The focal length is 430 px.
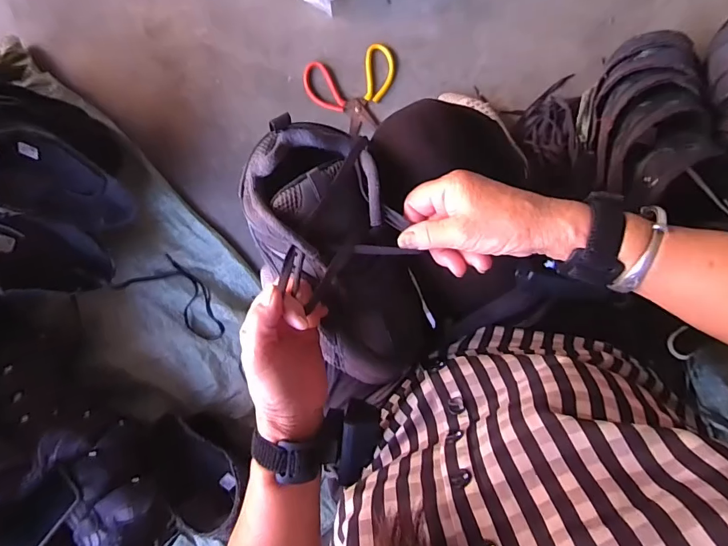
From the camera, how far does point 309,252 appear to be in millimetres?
343

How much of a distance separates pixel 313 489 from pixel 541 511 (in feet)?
0.615

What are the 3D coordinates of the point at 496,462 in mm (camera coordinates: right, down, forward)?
(79, 113, 256)

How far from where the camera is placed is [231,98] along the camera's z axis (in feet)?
2.636

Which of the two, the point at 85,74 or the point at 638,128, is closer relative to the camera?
the point at 638,128

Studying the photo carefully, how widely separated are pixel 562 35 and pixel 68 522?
1.220 metres

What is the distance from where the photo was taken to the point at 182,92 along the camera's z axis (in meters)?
0.808

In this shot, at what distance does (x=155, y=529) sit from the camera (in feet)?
2.547

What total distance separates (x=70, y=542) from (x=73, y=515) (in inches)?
2.10

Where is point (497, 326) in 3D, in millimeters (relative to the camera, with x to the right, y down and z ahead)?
(127, 51, 408)

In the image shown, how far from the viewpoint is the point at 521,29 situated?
0.789 metres

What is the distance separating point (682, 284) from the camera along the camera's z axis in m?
0.288

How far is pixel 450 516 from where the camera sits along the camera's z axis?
0.822ft

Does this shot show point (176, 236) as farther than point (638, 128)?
Yes

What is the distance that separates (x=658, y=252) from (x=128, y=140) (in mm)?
846

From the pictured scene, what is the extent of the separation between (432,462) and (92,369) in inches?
29.27

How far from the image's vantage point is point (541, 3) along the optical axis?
30.94 inches

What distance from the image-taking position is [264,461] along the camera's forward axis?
332 mm

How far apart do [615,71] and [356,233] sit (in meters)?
0.567

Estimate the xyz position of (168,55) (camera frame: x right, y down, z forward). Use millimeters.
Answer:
(-369, -411, 811)

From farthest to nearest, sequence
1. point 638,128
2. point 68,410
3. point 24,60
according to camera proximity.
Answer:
point 24,60 > point 68,410 > point 638,128

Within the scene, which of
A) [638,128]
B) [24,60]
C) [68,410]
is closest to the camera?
[638,128]

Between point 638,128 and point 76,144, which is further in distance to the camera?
point 76,144
